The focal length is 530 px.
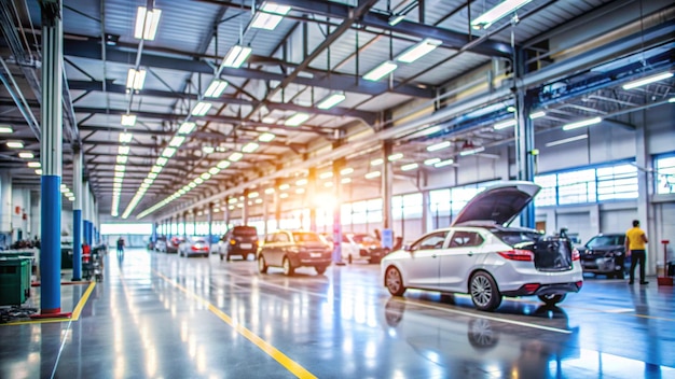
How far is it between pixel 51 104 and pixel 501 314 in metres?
8.83

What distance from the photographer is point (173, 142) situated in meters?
23.6

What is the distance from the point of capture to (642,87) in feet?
55.9

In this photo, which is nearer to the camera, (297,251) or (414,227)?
(297,251)

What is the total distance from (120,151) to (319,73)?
45.3ft

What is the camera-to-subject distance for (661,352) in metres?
6.04

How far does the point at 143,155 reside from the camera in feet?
101

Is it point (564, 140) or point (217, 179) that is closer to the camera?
point (564, 140)

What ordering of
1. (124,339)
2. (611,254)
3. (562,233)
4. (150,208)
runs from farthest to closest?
(150,208)
(611,254)
(562,233)
(124,339)

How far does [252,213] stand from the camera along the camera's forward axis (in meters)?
64.0

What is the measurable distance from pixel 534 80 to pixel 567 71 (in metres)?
1.01

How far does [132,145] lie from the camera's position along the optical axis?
27.1 meters

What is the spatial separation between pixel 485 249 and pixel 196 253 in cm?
2965

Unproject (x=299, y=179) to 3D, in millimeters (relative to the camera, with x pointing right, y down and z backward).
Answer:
(-2691, -720, -37438)

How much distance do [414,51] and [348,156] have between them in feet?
54.7

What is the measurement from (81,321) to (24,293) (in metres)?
1.91

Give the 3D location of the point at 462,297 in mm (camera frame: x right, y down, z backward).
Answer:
(2731, 2377, -11680)

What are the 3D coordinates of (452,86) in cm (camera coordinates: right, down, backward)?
(408, -366, -1892)

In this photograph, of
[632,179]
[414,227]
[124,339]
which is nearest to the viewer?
[124,339]

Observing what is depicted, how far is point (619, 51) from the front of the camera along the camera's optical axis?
40.0ft

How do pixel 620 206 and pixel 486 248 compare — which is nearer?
pixel 486 248

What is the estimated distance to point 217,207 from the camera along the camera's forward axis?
66000 mm

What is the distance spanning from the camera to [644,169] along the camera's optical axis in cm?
1983
